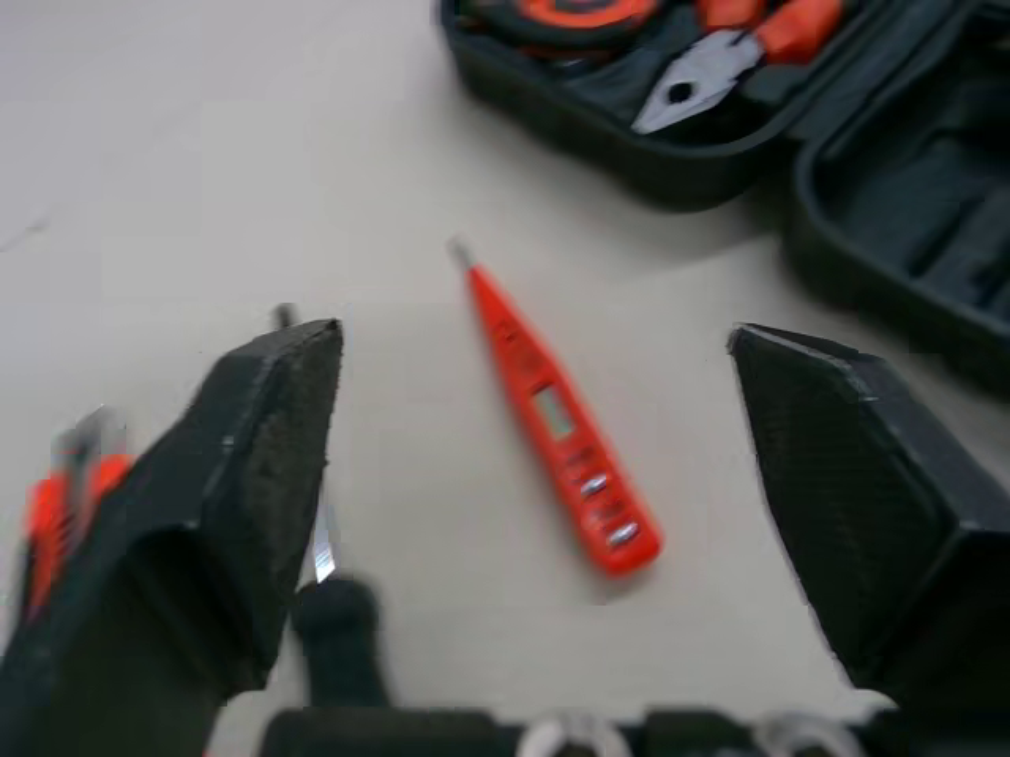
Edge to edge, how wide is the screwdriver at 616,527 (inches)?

My estimate is 0.7 inches.

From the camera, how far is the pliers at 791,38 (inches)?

About 9.1 inches.

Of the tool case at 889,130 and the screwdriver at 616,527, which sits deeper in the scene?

I'd go with the tool case.

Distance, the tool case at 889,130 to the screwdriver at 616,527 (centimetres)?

Straight line: 16.7 centimetres.

